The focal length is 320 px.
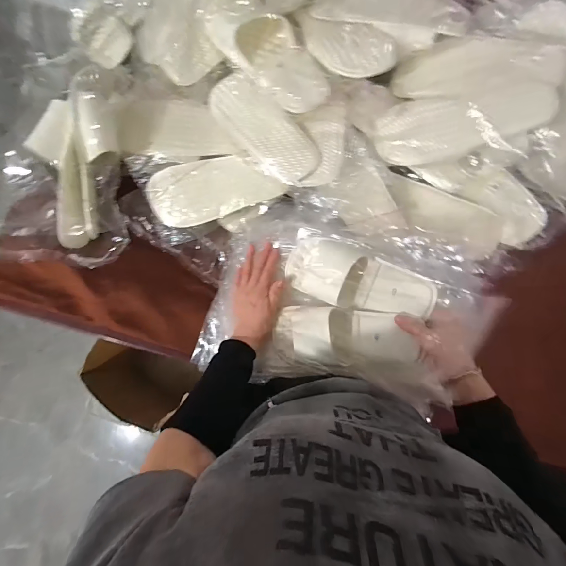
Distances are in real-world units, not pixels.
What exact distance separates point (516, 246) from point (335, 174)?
0.33 meters

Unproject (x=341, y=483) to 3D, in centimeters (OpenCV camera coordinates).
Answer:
(4.0, 13.9, 22.5)

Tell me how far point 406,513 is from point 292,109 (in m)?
0.51

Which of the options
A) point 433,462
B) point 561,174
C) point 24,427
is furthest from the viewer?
point 24,427

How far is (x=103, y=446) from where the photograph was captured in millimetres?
1252

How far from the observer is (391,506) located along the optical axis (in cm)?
21.7

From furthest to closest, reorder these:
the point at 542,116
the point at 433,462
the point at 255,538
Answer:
1. the point at 542,116
2. the point at 433,462
3. the point at 255,538

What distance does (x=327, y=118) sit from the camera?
0.52m

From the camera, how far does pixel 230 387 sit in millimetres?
491

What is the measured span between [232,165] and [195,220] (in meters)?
0.12

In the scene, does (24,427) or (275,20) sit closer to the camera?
(275,20)

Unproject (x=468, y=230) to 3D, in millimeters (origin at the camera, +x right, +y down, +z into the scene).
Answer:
(309, -87, 539)

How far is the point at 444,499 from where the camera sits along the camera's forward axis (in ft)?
0.75

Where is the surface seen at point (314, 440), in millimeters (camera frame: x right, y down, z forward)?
(25, 124, 255)

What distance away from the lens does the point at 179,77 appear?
56.6 centimetres

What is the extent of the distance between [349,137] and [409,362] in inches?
14.28

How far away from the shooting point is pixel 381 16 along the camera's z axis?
544 millimetres

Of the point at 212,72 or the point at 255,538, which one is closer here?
the point at 255,538

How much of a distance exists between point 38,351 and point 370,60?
1.49 metres

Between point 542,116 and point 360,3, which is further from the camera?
point 360,3

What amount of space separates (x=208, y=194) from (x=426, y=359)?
0.44 m

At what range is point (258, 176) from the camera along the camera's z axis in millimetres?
538

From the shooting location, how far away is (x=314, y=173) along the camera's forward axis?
19.13 inches
